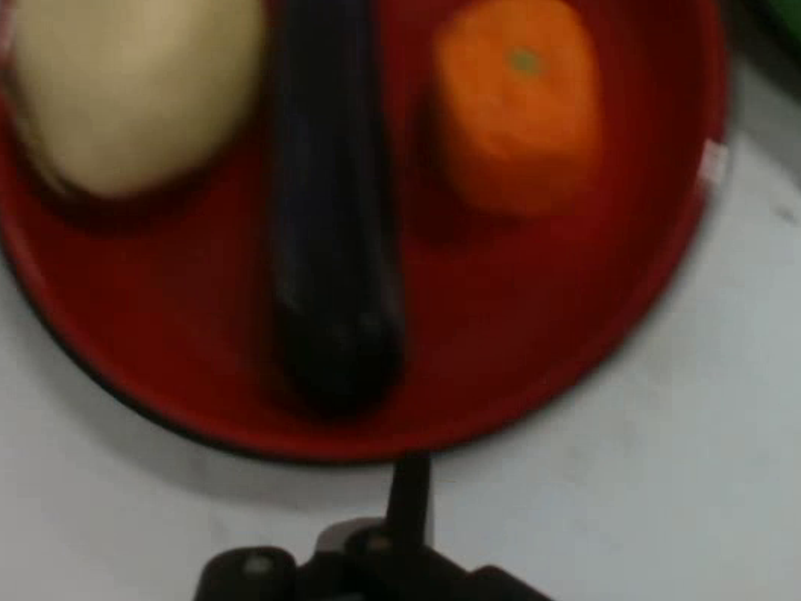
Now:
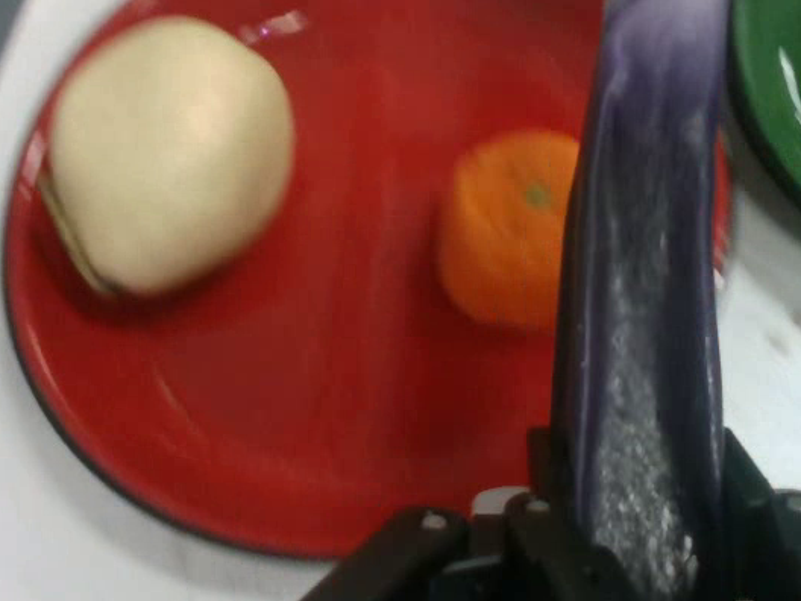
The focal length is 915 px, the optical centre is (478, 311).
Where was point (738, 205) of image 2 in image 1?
[739, 73]
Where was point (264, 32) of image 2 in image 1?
out of view
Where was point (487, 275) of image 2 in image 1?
[477, 155]
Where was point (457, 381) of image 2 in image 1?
[454, 272]
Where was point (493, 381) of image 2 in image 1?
[491, 270]
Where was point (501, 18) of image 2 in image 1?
out of view
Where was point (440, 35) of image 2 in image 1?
out of view
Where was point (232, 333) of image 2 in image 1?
[222, 235]
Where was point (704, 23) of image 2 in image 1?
out of view
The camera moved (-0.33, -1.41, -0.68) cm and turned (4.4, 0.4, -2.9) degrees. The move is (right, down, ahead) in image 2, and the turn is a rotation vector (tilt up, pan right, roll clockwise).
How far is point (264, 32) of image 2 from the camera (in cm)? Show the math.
Match in image 1: out of view, so can't triangulate
Depth ≈ 35.6 cm
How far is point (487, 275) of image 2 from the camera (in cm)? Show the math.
Match in image 1: (477, 155)
Lens distortion: small
Corrected for the turn = (477, 155) rotated by (-4.4, -0.4, 2.9) degrees = (477, 226)
Shift in y = 226 - 275 = -49 px
Pixels from centre = 226 - 311 = -85 px
Depth = (focal length * move down - pixels from centre * move ahead) / shift = (915 * (-1.41) - (-85) * (-0.68)) / (-49) = (-1290.15 - 57.8) / (-49) = -1347.95 / (-49) = 27.5 cm
